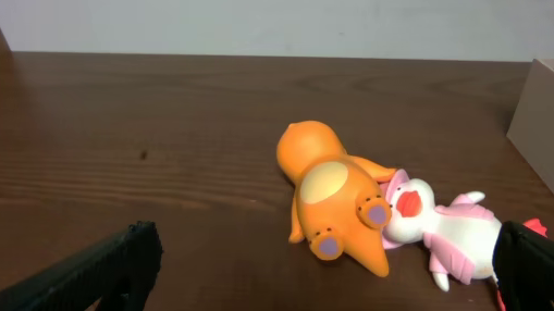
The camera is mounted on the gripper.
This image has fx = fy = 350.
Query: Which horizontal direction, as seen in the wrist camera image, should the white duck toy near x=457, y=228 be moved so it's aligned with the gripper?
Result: Left
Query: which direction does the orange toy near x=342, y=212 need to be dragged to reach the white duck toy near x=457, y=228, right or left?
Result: Right
